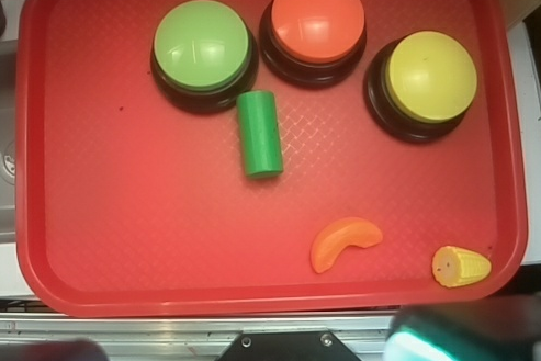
<question>From the camera's viewpoint, would 'go right of the pale green button at <202, 45>' be a good hint for finding the orange button at <317, 21>? Return JSON.</question>
<answer>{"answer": "yes"}</answer>
<question>Which side edge of the image, left or right, would the red tray at <139, 229> reach if pushed sideways along the longest route out? Return JSON.</question>
<answer>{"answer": "right"}</answer>
<question>To keep the yellow button at <430, 76> in view, which half of the photo should you cover, the left or right? Return JSON.</question>
<answer>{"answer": "left"}</answer>
